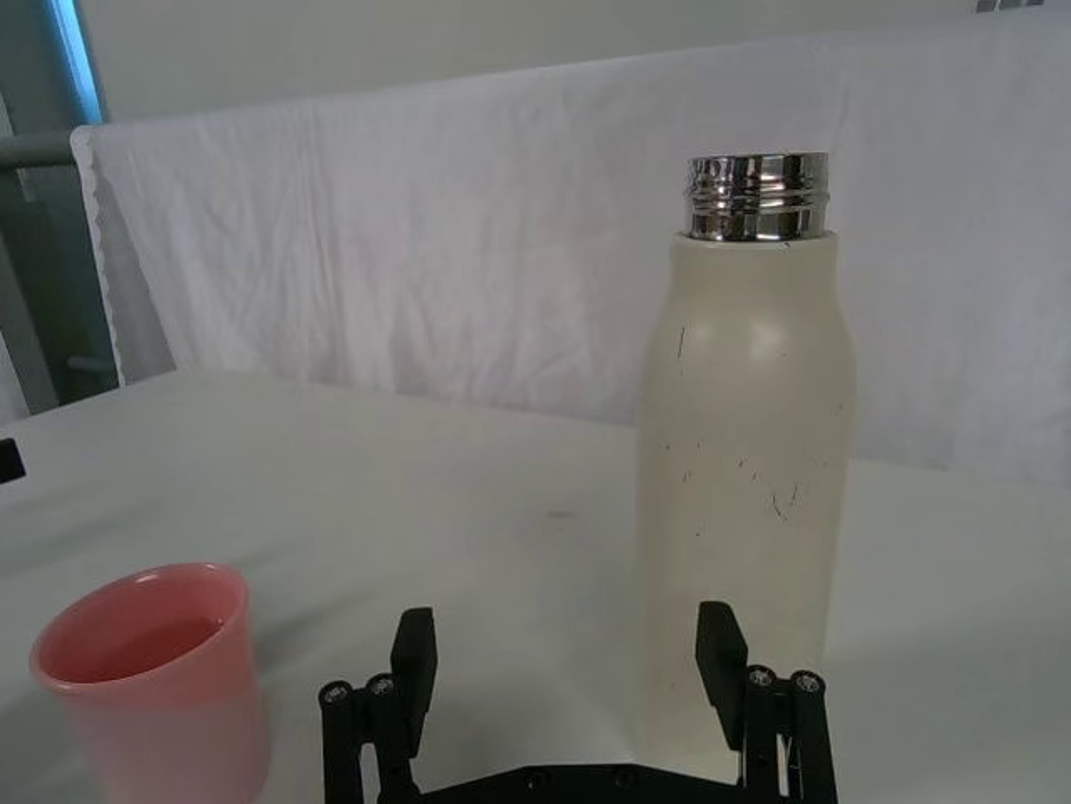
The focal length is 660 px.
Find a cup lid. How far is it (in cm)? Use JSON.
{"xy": [758, 198], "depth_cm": 15.8}
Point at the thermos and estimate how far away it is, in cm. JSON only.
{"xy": [747, 486], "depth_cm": 17.1}
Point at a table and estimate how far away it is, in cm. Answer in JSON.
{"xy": [420, 486], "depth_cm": 51.9}
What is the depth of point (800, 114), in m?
0.499
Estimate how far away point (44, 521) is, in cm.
49.4
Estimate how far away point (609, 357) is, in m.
0.641
